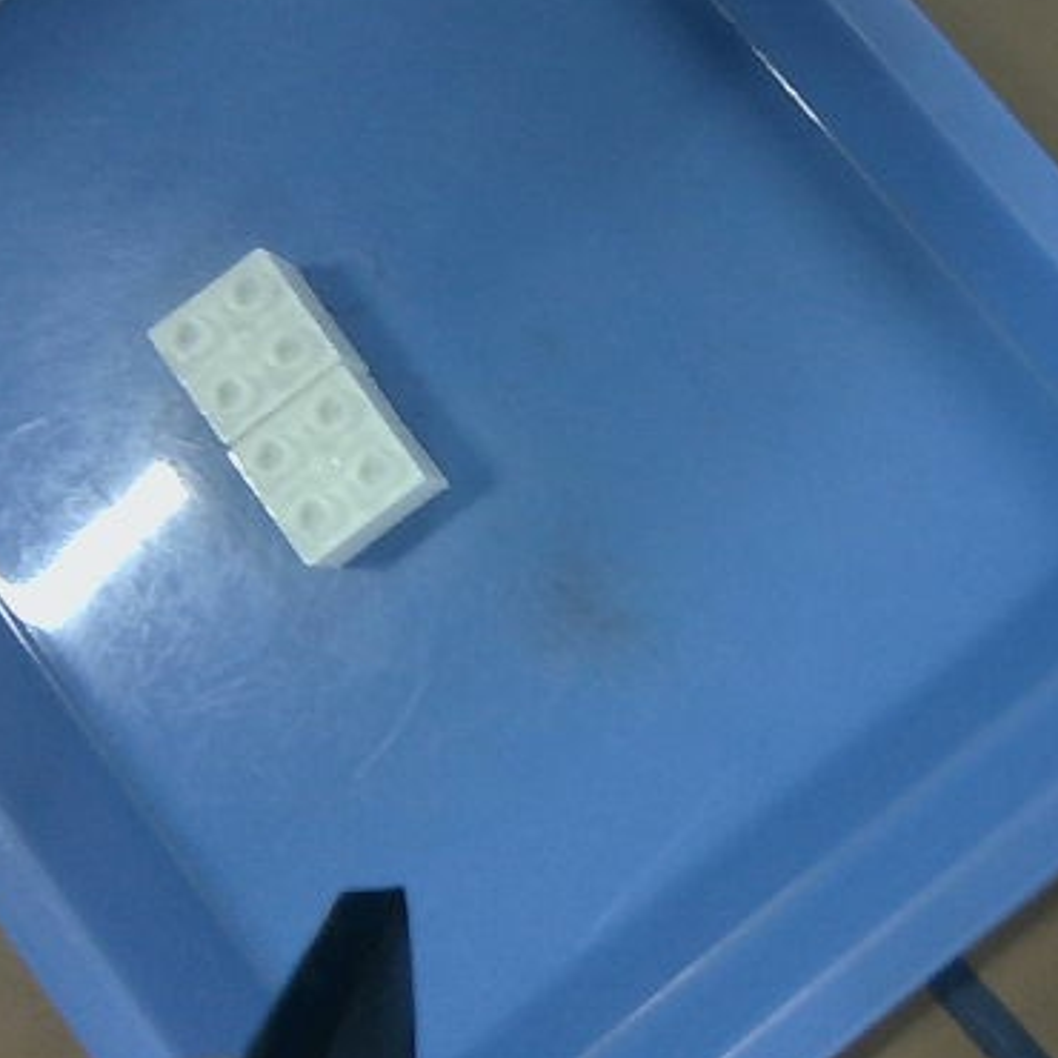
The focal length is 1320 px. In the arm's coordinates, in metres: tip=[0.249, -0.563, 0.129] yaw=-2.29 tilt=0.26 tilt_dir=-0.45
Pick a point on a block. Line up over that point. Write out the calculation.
Block: pixel (338, 470)
Spot straight below the gripper: (812, 796)
Error right in the picture ≈ -0.100 m
Error up in the picture ≈ 0.072 m
Picture right, in the arm's axes = (cos(yaw), sin(yaw)) = (cos(-2.29), sin(-2.29)) = (-0.659, -0.752)
Picture up, in the arm's axes = (-sin(yaw), cos(yaw)) = (0.752, -0.659)
Move = error right × picture right + error up × picture up = -0.100 × (-0.659, -0.752) + 0.072 × (0.752, -0.659) = (0.120, 0.028) m
Goal = tip + move = (0.249, -0.563) + (0.120, 0.028) = (0.369, -0.535) m
Length of the move = √(0.120² + 0.028²) = 0.123 m
Lined up before moving (within 0.02 m)? 0.123 ≥ 0.02, so no
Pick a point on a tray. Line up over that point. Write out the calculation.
Tray: pixel (864, 541)
Spot straight below the gripper: (812, 796)
Error right in the picture ≈ 0.013 m
Error up in the picture ≈ 0.055 m
Picture right, in the arm's axes = (cos(yaw), sin(yaw)) = (cos(-2.29), sin(-2.29)) = (-0.659, -0.752)
Picture up, in the arm's axes = (-sin(yaw), cos(yaw)) = (0.752, -0.659)
Move = error right × picture right + error up × picture up = 0.013 × (-0.659, -0.752) + 0.055 × (0.752, -0.659) = (0.033, -0.046) m
Goal = tip + move = (0.249, -0.563) + (0.033, -0.046) = (0.282, -0.609) m
Length of the move = √(0.033² + (-0.046)²) = 0.057 m
Lined up before moving (within 0.02 m)? 0.057 ≥ 0.02, so no
